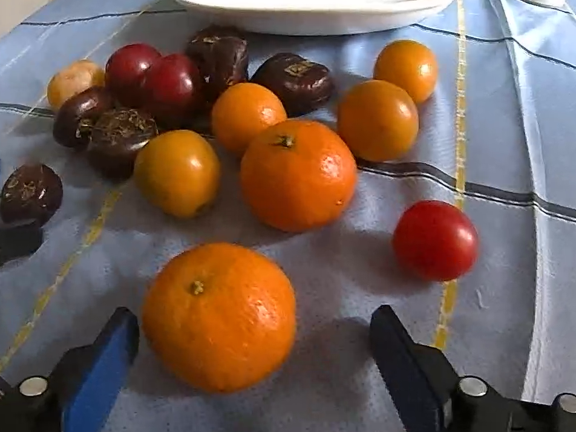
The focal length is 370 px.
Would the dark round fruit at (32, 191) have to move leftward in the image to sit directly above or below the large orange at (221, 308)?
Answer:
no
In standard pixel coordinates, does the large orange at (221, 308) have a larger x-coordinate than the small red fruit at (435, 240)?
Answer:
no
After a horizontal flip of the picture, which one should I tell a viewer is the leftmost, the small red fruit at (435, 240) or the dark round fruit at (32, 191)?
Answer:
the small red fruit
